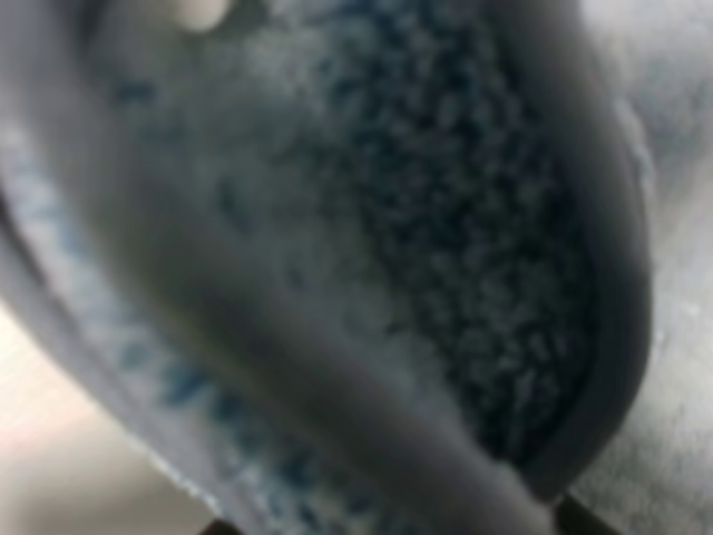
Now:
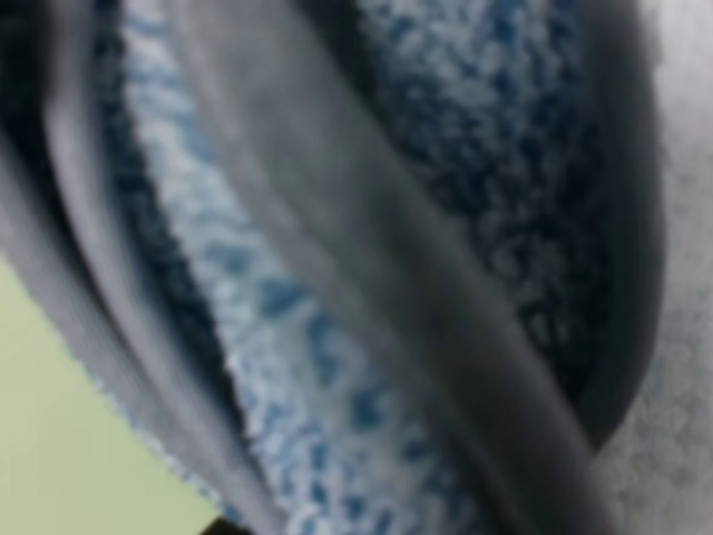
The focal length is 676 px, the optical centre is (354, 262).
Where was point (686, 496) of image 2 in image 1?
out of view
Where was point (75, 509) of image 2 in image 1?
out of view
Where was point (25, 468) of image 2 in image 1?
out of view
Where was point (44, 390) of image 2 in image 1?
out of view
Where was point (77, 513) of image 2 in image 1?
out of view
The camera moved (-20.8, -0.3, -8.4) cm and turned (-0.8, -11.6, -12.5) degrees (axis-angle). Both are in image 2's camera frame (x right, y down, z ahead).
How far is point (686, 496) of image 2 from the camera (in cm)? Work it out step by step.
Match in image 1: out of view, so can't triangulate
Depth ≈ 22.8 cm
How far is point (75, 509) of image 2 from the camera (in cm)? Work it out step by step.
Match in image 1: out of view, so can't triangulate
Depth ≈ 21.0 cm
